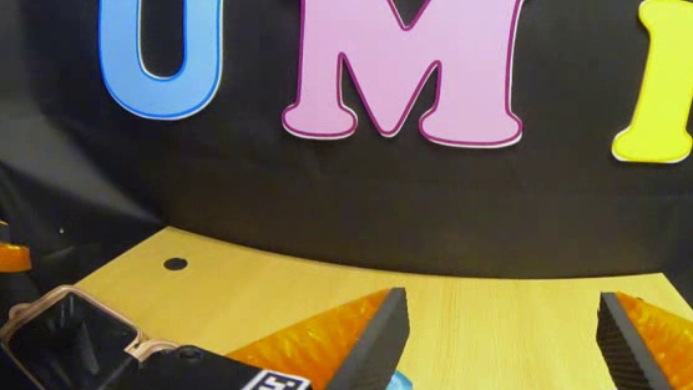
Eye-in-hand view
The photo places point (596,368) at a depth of 44.8 cm.
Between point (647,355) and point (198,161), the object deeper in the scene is point (198,161).
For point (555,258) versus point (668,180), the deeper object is point (555,258).
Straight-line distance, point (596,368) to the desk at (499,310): 20.2 cm.
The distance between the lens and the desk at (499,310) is 61.5 cm.
